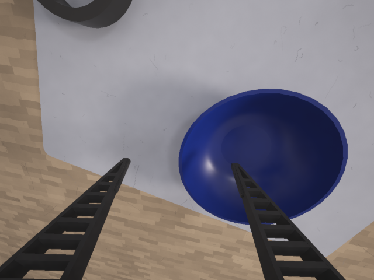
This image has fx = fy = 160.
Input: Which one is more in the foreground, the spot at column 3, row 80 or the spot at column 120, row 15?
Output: the spot at column 120, row 15
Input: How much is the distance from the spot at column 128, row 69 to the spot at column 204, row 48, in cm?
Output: 8.2 centimeters
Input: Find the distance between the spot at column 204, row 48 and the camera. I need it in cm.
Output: 15.1 centimeters
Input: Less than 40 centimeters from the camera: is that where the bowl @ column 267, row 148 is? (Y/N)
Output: Y
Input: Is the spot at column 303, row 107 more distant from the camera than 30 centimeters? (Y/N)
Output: N
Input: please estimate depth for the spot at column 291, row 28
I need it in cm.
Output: 13.6 centimeters
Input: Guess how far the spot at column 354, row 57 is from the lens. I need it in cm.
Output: 13.7 centimeters
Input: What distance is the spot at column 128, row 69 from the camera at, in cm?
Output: 16.9 centimeters
